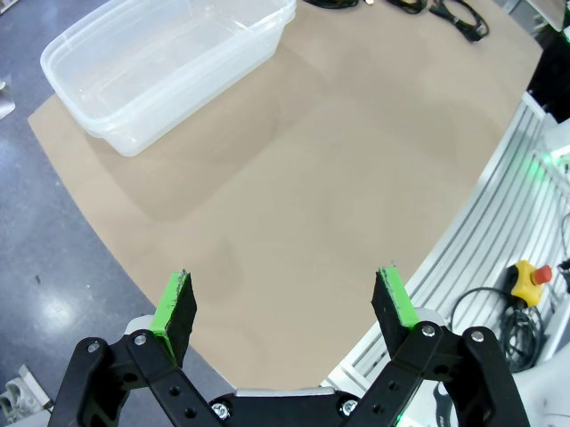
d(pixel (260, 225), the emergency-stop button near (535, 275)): 57.3 centimeters
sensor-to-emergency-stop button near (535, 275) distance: 51.8 centimeters
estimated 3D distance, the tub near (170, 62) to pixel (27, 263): 129.1 centimeters
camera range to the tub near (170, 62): 44.3 centimeters
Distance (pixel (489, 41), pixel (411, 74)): 35.1 centimeters
